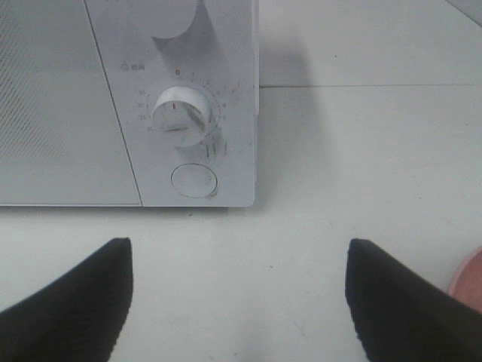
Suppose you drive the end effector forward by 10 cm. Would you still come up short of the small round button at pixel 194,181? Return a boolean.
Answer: True
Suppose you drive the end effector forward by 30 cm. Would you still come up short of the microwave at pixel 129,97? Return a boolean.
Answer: False
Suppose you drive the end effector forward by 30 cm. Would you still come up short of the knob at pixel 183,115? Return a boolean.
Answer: False
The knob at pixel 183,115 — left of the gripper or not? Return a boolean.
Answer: True
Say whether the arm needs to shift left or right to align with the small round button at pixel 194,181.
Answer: left
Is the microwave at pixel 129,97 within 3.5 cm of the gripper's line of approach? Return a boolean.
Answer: False
